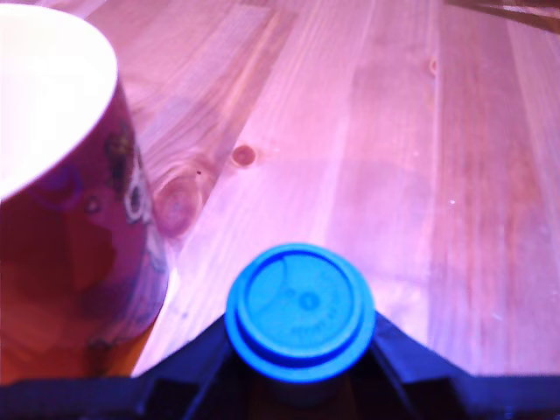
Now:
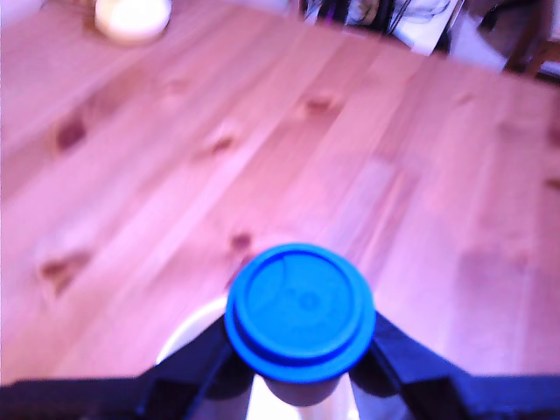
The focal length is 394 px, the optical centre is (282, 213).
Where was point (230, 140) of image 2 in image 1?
hidden
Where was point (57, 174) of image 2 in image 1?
out of view
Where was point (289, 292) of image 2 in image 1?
moved
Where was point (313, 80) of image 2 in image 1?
out of view
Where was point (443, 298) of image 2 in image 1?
[333, 122]
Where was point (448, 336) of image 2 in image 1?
[343, 155]
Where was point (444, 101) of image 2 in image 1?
out of view
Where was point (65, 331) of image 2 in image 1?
out of view
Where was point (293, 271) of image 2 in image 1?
moved
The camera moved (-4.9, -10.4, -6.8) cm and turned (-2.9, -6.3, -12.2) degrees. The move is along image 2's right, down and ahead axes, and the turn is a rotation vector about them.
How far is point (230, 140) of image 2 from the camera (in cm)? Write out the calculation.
Match in image 1: hidden, so can't triangulate
Depth by eye ≈ 33.9 cm
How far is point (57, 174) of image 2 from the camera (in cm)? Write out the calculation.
Match in image 1: out of view, so can't triangulate
Depth by eye ≈ 30.5 cm
